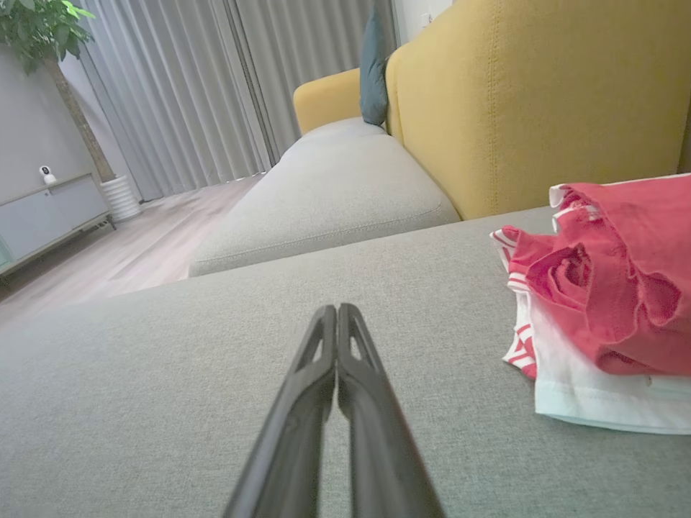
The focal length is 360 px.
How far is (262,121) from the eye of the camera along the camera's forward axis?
3671 millimetres

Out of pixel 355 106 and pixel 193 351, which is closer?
pixel 193 351

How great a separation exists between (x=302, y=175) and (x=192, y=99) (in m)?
3.23

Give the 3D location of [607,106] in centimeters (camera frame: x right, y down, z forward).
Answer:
(36.4, -21.2, 51.2)

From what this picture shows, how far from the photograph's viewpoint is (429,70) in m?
0.83

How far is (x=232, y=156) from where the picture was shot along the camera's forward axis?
382.6cm

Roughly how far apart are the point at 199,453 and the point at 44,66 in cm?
408.3

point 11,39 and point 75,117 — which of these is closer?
point 11,39

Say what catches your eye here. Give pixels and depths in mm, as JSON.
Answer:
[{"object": "plant", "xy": [37, 29], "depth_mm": 2618}]

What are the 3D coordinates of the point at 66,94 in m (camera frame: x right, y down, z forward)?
(-2.406, -1.425, 3.017)

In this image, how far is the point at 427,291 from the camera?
1.024 ft

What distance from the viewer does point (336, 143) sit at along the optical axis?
5.054ft

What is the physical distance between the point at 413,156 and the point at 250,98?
9.583 ft

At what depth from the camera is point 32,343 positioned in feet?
1.42

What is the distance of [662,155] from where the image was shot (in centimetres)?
54.1

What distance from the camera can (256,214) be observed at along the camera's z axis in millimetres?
787

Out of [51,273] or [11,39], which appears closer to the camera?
[51,273]

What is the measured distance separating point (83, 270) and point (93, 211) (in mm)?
901
